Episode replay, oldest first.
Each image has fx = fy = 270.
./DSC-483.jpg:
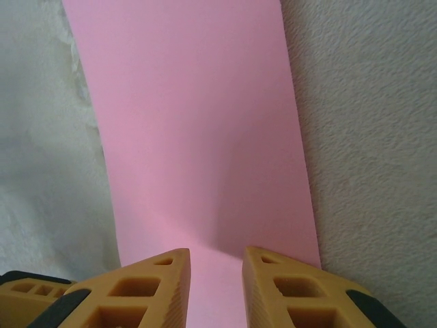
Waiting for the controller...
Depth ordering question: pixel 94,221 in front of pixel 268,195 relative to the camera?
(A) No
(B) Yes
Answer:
(A)
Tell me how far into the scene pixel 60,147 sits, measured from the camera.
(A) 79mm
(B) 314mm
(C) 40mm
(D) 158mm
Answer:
(D)
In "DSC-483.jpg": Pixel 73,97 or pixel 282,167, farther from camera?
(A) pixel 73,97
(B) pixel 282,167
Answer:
(A)
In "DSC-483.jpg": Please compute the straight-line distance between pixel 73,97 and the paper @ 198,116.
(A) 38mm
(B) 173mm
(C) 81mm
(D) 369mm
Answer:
(C)
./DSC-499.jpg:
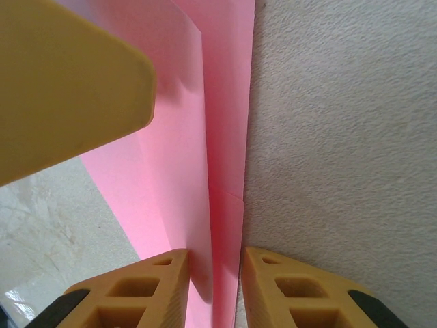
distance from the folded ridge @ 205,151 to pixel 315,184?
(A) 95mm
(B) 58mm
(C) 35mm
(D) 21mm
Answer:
(C)
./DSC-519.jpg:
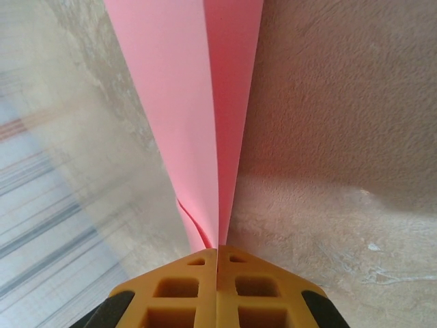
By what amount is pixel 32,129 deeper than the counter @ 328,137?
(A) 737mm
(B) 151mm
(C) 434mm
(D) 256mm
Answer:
(C)
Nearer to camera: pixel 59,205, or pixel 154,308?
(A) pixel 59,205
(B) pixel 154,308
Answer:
(B)
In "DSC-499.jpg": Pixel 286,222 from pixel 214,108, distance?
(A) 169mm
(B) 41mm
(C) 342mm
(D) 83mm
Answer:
(B)
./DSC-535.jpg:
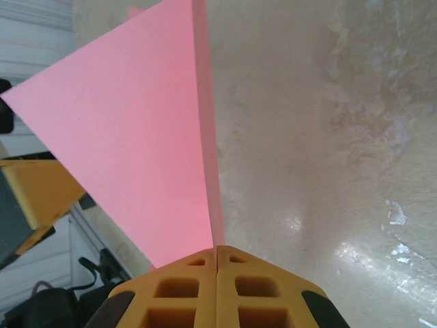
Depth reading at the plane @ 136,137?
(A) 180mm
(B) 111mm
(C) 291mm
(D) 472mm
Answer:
(B)
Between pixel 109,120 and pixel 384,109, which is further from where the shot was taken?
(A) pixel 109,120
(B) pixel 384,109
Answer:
(B)
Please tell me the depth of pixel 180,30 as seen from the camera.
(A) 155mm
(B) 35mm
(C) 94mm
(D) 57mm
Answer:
(C)
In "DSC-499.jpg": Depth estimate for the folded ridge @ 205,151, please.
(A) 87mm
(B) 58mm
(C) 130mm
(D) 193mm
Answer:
(A)
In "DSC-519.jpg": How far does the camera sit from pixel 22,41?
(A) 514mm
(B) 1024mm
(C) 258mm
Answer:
(C)
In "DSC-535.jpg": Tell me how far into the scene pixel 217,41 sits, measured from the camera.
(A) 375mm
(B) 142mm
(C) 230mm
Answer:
(C)
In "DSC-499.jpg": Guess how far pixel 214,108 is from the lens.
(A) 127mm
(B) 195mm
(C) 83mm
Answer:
(C)
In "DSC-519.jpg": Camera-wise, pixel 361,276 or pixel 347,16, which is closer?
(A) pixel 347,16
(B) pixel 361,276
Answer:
(A)
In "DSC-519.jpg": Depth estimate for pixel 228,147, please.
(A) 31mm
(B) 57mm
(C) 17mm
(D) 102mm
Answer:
(D)
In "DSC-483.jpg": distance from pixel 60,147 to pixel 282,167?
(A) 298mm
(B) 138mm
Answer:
(B)
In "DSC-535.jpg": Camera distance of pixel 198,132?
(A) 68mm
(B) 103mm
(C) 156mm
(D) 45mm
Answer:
(B)
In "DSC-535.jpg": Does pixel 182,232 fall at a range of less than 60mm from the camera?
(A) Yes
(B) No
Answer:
(B)
